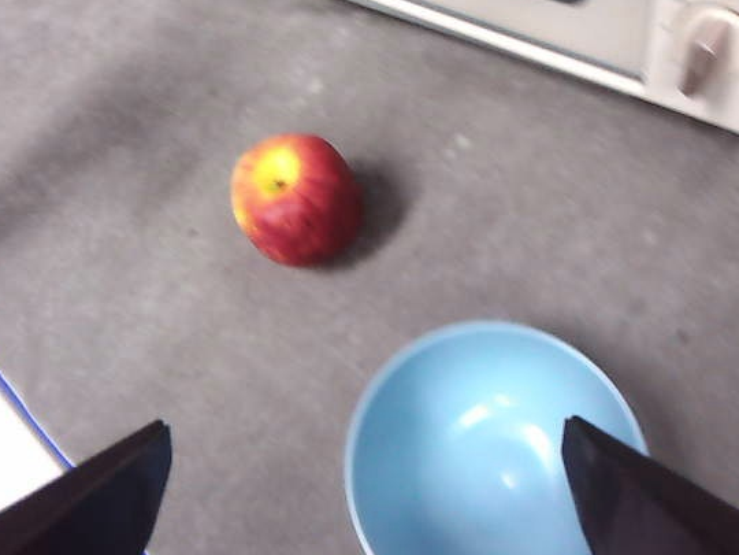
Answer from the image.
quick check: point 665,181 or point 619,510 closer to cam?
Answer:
point 619,510
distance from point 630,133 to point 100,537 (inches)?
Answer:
13.7 inches
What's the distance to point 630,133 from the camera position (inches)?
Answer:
14.1 inches
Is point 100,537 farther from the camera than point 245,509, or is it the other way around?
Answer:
point 245,509
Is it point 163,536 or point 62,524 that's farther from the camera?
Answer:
point 163,536
